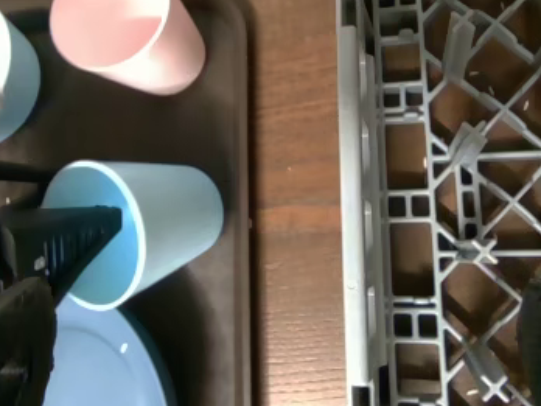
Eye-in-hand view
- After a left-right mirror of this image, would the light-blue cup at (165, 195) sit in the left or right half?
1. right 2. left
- 1.
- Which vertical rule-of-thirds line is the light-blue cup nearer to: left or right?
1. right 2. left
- 2.
